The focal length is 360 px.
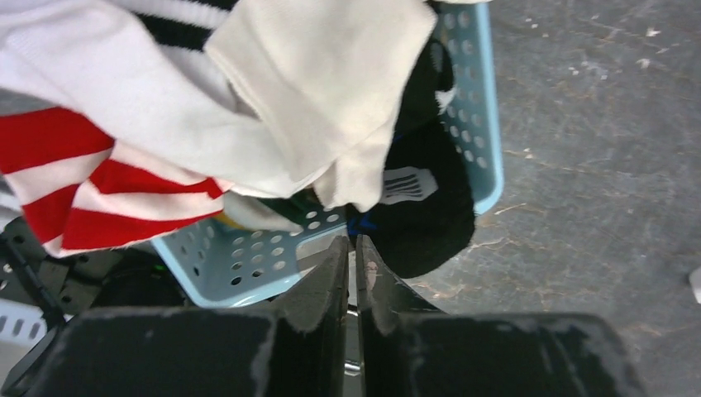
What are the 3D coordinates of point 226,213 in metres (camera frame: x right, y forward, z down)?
(-0.093, 0.254, 0.010)

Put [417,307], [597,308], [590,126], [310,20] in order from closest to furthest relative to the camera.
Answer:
[417,307]
[310,20]
[590,126]
[597,308]

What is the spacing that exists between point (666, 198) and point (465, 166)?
11.86 inches

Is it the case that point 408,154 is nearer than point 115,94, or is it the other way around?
point 115,94

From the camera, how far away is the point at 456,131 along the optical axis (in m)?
0.255

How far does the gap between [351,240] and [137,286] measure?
0.168 m

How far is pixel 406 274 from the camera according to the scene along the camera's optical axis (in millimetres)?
217

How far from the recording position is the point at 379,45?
0.164 metres

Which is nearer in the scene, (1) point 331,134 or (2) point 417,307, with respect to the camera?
(2) point 417,307

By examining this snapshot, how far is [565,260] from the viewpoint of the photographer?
0.399 metres

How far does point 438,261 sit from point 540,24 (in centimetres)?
21.1

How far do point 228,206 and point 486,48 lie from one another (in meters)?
0.190

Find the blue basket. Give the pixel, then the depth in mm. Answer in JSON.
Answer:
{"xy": [474, 99], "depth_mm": 218}

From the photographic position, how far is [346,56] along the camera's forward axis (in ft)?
0.535

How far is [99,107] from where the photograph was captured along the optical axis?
12.8 centimetres

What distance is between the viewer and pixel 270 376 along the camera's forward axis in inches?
1.23

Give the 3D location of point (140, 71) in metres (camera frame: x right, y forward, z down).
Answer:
(-0.075, 0.123, -0.044)

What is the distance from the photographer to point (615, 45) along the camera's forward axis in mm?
304
